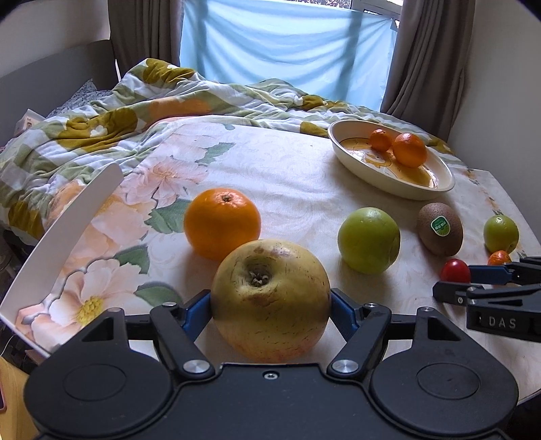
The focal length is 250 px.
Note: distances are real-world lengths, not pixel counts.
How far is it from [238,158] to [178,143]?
0.097m

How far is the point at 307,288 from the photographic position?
0.112m

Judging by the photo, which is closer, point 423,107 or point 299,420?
point 299,420

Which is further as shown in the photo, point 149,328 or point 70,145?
point 70,145

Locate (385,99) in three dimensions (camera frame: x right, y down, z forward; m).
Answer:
(0.683, -0.815, 1.224)

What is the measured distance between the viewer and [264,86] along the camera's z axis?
1.097 metres

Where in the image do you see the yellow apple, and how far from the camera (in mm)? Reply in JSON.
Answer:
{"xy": [267, 288], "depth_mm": 110}

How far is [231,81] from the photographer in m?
1.347

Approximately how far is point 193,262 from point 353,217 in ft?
0.417

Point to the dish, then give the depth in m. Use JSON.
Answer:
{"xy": [389, 190], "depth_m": 0.262}

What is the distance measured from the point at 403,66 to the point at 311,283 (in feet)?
4.952

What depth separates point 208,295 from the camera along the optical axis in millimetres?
126

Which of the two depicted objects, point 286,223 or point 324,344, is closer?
point 324,344

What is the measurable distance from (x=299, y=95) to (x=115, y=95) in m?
0.834

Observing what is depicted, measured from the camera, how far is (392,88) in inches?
45.38

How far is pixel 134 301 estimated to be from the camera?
0.519 ft

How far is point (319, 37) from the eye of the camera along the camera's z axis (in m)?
1.102

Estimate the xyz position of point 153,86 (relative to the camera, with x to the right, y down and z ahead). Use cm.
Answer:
(-49.5, -63.1, 84.0)

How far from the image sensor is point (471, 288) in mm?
138
